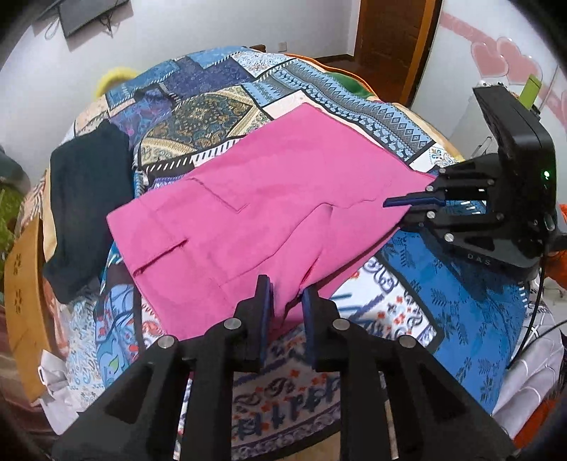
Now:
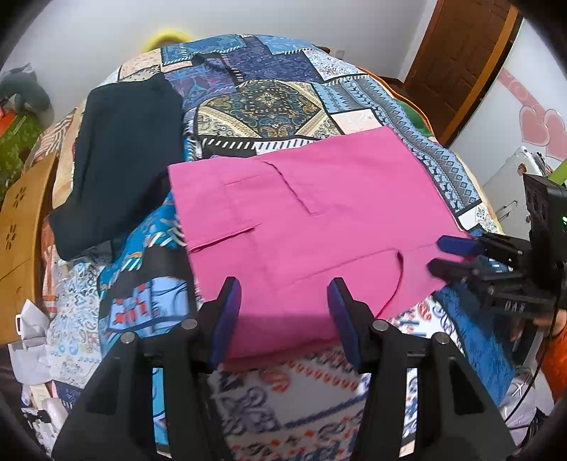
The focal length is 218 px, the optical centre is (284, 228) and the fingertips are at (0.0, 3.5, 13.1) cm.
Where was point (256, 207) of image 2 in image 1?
[184, 221]
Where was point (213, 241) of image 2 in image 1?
[151, 260]
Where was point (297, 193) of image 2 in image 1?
[221, 195]
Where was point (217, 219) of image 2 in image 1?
[152, 242]
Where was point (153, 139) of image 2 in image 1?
[109, 180]
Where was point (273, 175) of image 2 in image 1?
[196, 187]
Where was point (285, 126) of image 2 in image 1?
[217, 133]
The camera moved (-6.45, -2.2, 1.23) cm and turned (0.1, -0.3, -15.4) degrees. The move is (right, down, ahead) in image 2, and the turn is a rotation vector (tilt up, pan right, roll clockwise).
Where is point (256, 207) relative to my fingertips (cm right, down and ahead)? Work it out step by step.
Same point in image 1: (184, 221)
Lens distortion: too large to triangulate
Depth by eye ≈ 17.1 cm
Right of the camera = (x - centre x) · depth / focal length = (256 - 284) · 17.1 / 218 = -2.2 cm
Down from the camera = (y - centre y) · depth / focal length = (207 - 228) · 17.1 / 218 = -1.6 cm
Offset = (right, down, depth) - fingertips = (-2.2, -1.6, 17.1) - (0.0, 3.5, 13.1) = (-2.2, -5.1, 4.0) cm
Between the fingers? no
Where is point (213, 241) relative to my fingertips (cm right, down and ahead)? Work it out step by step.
Same point in image 1: (151, 260)
Lens distortion: too large to triangulate
Depth by eye ≈ 14.4 cm
Right of the camera = (x - centre x) · depth / focal length = (213 - 284) · 14.4 / 218 = -4.7 cm
Down from the camera = (y - centre y) · depth / focal length = (241 - 228) · 14.4 / 218 = 0.9 cm
Offset = (right, down, depth) - fingertips = (-4.7, 0.9, 14.4) - (0.0, 3.5, 13.1) = (-4.7, -2.6, 1.3) cm
Between the fingers? no
